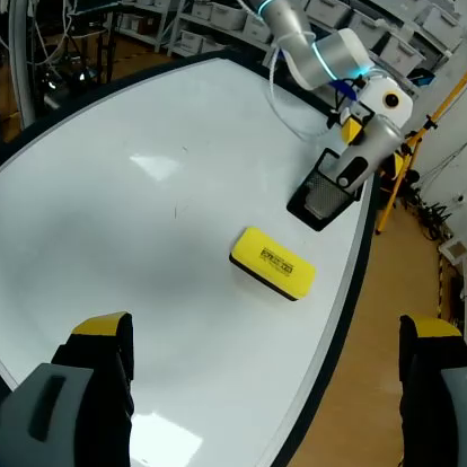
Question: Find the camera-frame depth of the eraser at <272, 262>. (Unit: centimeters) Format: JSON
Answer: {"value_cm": 29.4}

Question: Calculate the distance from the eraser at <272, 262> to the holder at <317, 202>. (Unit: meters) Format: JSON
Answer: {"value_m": 0.122}

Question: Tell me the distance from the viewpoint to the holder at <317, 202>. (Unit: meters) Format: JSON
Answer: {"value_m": 0.356}

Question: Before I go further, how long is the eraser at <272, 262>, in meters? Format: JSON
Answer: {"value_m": 0.114}

